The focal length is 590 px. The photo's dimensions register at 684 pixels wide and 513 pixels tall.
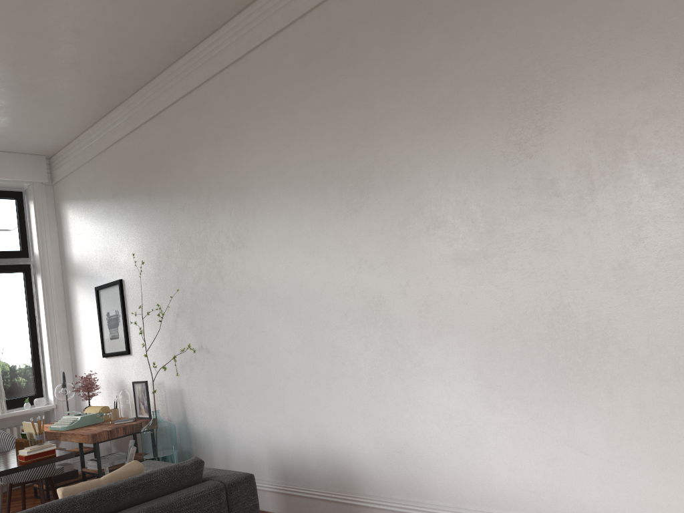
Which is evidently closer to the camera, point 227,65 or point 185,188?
point 227,65

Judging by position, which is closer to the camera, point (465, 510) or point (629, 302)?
point (629, 302)

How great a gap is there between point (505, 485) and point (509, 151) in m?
1.85

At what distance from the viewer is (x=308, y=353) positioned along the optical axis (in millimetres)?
4394

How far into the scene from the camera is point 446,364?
3560mm

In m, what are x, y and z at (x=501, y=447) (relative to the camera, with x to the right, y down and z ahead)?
(0.90, 1.00, 3.33)

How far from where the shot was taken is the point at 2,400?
270 inches

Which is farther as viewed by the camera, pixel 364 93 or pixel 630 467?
pixel 364 93

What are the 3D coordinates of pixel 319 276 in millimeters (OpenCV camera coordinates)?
(-162, 54, 4286)

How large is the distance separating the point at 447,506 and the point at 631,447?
3.99ft

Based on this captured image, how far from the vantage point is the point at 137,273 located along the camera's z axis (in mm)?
6162

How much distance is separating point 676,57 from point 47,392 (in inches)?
292

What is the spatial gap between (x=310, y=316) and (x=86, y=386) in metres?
3.48

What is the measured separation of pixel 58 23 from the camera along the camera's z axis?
4549mm

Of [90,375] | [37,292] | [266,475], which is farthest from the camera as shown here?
[37,292]

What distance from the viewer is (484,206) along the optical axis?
11.0 ft

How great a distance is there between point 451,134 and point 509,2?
755 mm

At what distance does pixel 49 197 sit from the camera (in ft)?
24.8

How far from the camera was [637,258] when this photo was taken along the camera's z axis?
2.79 m

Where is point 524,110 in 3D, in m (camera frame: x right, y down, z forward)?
(0.97, -0.85, 3.16)

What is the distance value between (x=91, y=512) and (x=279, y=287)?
83.8 inches

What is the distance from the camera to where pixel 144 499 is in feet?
10.2

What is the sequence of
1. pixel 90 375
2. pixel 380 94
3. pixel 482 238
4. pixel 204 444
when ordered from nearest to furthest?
pixel 482 238, pixel 380 94, pixel 204 444, pixel 90 375
